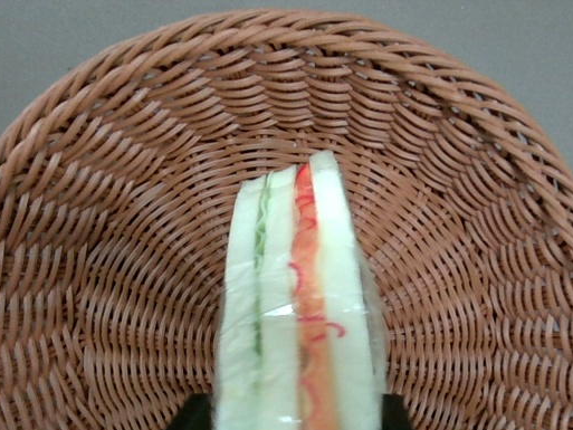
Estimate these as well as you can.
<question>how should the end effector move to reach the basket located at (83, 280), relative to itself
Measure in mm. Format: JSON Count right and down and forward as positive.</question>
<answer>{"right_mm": -115, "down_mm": -38, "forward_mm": 67}</answer>
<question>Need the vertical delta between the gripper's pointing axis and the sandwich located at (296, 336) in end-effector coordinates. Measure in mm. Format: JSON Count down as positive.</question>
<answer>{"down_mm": -36}</answer>
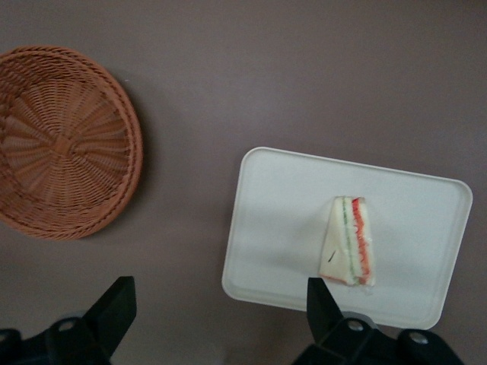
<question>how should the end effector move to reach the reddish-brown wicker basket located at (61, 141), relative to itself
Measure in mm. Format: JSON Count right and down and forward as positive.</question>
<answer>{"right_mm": -289, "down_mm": -73, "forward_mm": 337}</answer>
